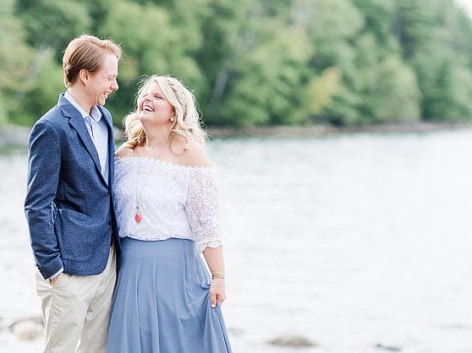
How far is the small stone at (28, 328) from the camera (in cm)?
1174.2
